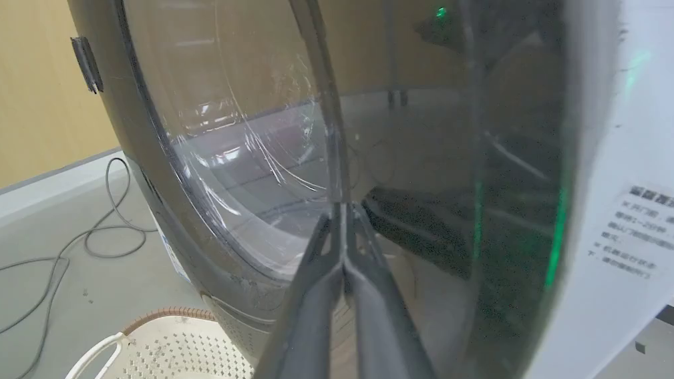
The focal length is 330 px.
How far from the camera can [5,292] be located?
2.168 feet

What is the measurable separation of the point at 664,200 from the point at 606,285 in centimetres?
5.8

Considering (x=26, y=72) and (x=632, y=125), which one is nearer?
(x=632, y=125)

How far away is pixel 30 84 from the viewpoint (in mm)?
792

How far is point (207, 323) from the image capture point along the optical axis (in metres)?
0.462

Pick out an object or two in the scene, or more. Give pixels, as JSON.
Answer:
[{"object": "door", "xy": [145, 135]}]

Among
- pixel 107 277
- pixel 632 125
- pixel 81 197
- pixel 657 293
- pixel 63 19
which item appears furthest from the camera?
pixel 81 197

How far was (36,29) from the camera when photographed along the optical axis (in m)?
0.762

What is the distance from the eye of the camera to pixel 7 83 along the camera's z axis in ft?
2.476

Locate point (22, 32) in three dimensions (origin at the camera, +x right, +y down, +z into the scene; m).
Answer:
(-0.745, -0.373, 0.742)

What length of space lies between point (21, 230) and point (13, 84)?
36.9 cm

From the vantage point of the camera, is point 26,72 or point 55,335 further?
point 26,72

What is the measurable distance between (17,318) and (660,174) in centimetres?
94.8

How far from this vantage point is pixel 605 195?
0.155m

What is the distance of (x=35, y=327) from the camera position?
23.58 inches

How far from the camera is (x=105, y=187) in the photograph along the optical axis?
3.208 feet

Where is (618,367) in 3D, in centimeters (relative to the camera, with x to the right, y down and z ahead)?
(49.6, 31.5, 54.4)

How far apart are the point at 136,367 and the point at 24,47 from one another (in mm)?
817
